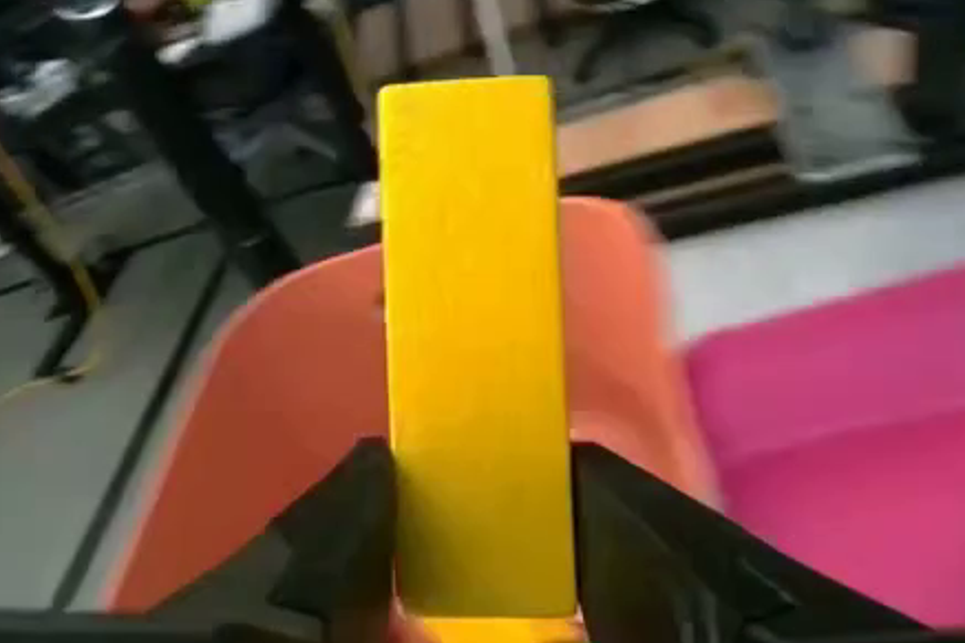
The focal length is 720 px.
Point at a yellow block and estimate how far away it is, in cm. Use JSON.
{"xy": [480, 434], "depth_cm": 10.0}
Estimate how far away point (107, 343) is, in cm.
258.3
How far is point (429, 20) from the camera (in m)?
3.092
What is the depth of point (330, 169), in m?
2.690
